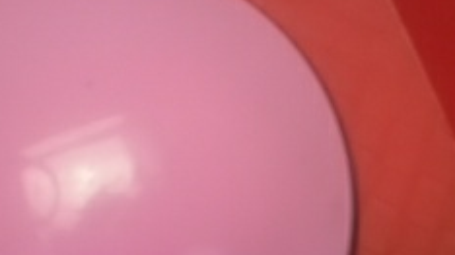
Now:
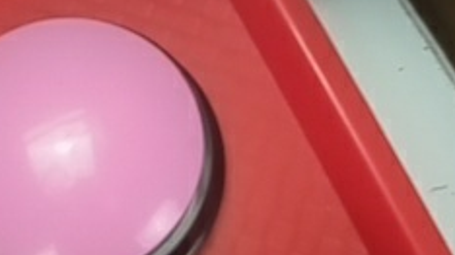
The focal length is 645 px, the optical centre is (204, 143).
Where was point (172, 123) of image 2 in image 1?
[290, 171]
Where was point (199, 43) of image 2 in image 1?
[312, 11]
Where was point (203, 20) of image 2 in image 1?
out of view
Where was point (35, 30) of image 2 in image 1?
out of view
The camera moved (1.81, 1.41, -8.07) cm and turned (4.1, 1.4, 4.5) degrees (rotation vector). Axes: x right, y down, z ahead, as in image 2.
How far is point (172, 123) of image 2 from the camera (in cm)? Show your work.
Match in image 1: (290, 171)
Lens distortion: small
Without the rotation = (290, 171) rotated by (-4.1, -1.4, -4.5) degrees = (278, 211)
Disparity in x = 278 - 172 = 106 px
Pixels from centre = 278 - 204 = 74 px
Depth = (focal length × move right - pixels from centre × move ahead) / disparity = (645 × 1.81 - 74 × (-8.07)) / 106 = (1167.45 - (-597.18)) / 106 = 1764.63 / 106 = 16.6 cm
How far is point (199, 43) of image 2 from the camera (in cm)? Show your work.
Match in image 1: (312, 11)
Lens distortion: small
Without the rotation = (312, 11) rotated by (-4.1, -1.4, -4.5) degrees = (286, 52)
Disparity in x = 286 - 199 = 87 px
Pixels from centre = 286 - 204 = 82 px
Depth = (focal length × move right - pixels from centre × move ahead) / disparity = (645 × 1.81 - 82 × (-8.07)) / 87 = (1167.45 - (-661.74)) / 87 = 1829.19 / 87 = 21.0 cm
